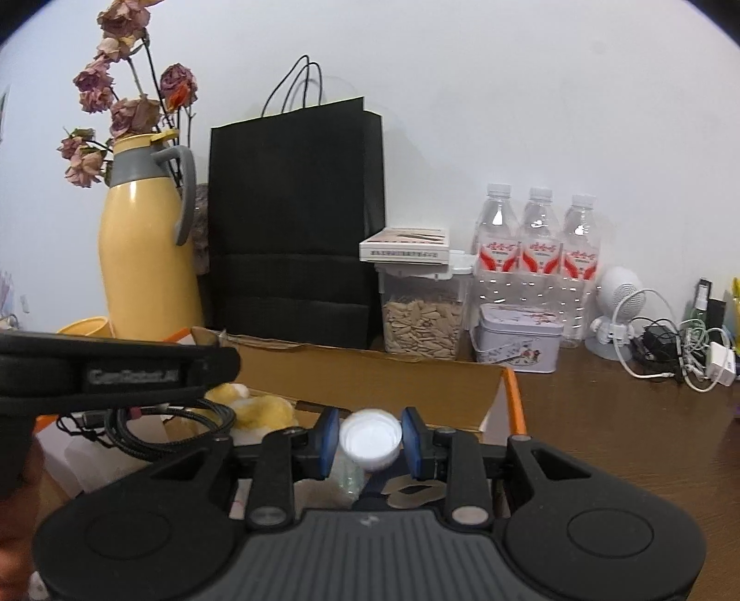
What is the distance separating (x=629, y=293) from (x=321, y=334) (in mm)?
444

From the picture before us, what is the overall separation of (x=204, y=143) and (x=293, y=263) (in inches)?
13.56

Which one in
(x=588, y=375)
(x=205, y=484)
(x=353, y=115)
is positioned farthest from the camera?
(x=588, y=375)

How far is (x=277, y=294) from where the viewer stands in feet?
1.53

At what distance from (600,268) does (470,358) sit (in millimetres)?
258

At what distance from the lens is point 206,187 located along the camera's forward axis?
1.502 feet

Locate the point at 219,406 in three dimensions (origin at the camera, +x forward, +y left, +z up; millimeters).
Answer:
(222, 106, -51)

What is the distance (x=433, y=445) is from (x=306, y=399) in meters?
0.25

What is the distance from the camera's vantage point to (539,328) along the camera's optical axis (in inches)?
14.74

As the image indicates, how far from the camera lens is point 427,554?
46mm

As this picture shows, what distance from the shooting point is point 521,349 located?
0.39 metres

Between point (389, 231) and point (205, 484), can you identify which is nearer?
point (205, 484)

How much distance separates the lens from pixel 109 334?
0.36 m

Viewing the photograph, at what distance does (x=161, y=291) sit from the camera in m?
0.37

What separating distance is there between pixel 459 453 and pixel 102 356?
0.323 feet

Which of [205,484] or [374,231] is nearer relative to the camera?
[205,484]

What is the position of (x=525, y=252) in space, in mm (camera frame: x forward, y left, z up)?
(426, -210, 110)

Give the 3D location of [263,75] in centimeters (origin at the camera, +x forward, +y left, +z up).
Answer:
(45.1, 18.7, 44.8)

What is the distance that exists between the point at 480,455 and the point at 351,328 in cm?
37.3

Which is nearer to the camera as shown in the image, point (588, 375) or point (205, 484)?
point (205, 484)

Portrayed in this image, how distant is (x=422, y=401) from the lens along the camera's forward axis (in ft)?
0.96

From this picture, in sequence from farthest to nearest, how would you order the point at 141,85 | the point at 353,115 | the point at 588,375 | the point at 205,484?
the point at 141,85, the point at 588,375, the point at 353,115, the point at 205,484

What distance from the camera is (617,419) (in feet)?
0.95
